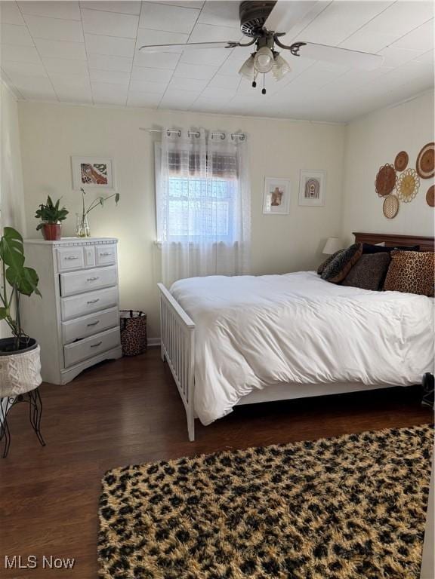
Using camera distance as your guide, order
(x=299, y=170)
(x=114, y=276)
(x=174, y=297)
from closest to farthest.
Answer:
(x=174, y=297) < (x=114, y=276) < (x=299, y=170)

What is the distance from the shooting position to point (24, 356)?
6.82 ft

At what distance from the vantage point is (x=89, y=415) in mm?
2574

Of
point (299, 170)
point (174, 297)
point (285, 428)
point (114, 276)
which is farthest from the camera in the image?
point (299, 170)

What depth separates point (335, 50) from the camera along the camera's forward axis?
80.5 inches

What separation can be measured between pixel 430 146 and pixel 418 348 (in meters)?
1.84

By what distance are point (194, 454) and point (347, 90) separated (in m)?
3.27

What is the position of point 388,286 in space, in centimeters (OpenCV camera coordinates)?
(140, -3, 296)

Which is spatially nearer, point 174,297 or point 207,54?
point 207,54

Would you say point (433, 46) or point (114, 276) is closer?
point (433, 46)

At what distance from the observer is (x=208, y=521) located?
5.29 feet

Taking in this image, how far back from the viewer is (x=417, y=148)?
3.35 m

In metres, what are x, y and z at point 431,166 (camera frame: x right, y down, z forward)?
(1.88, -1.08, 3.18)

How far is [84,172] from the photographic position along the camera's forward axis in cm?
375

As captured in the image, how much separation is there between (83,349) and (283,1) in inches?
113

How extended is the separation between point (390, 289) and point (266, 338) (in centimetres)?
133

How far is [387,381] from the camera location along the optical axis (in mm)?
2533

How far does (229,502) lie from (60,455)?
1.04m

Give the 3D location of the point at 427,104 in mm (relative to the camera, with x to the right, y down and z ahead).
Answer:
(1878, -1661, 3236)

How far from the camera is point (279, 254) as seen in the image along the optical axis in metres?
4.49

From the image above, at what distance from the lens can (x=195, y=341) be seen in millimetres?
2150

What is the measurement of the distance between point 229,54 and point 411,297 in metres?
2.20
